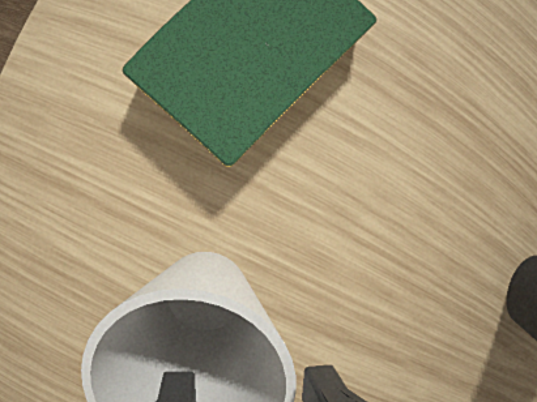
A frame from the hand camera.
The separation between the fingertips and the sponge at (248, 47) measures 13.3 cm.
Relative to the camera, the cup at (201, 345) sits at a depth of 18.4 cm.
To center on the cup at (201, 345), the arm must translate left.
